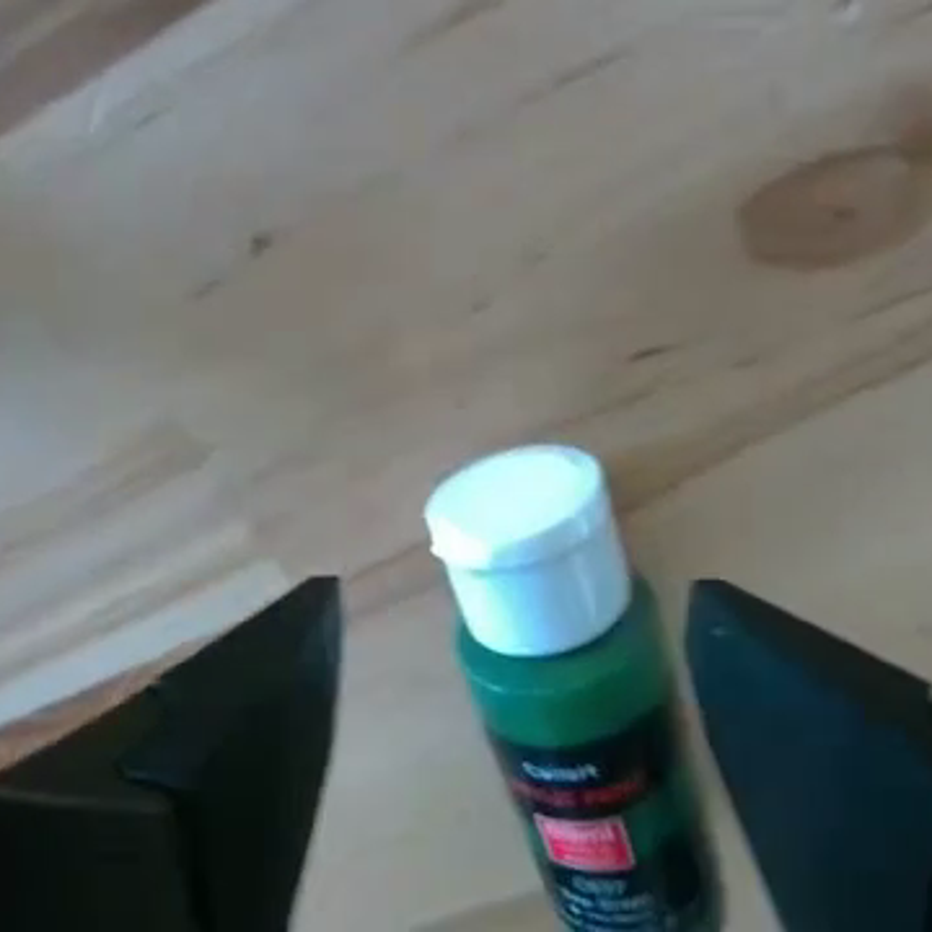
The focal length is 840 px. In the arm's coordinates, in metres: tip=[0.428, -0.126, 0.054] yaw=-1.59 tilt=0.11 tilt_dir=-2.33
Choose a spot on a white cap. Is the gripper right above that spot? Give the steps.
White cap: pixel (524, 539)
Going straight down, the gripper lands at: (499, 574)
Error right in the image: about 0.004 m
Error up in the image: about 0.005 m
Image right, in the arm's axes = (cos(yaw), sin(yaw)) = (cos(-1.59), sin(-1.59)) = (-0.019, -1.000)
Image up, in the arm's axes = (-sin(yaw), cos(yaw)) = (1.000, -0.019)
Move = error right * image right + error up * image up = 0.004 * (-0.019, -1.000) + 0.005 * (1.000, -0.019) = (0.005, -0.004) m
Goal = tip + move = (0.428, -0.126) + (0.005, -0.004) = (0.433, -0.130) m
Length of the move = sqrt(0.005^2 + (-0.004)^2) = 0.006 m
Lined up (within 0.02 m)? 0.006 < 0.02, so yes
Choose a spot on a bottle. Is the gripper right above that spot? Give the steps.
Bottle: pixel (573, 739)
Going straight down, the gripper lands at: (499, 574)
Error right in the image: about 0.012 m
Error up in the image: about -0.028 m
Image right, in the arm's axes = (cos(yaw), sin(yaw)) = (cos(-1.59), sin(-1.59)) = (-0.019, -1.000)
Image up, in the arm's axes = (-sin(yaw), cos(yaw)) = (1.000, -0.019)
Move = error right * image right + error up * image up = 0.012 * (-0.019, -1.000) + (-0.028) * (1.000, -0.019) = (-0.028, -0.011) m
Goal = tip + move = (0.428, -0.126) + (-0.028, -0.011) = (0.400, -0.137) m
Length of the move = sqrt((-0.028)^2 + (-0.011)^2) = 0.030 m
Lined up (within 0.02 m)? 0.030 >= 0.02, so no
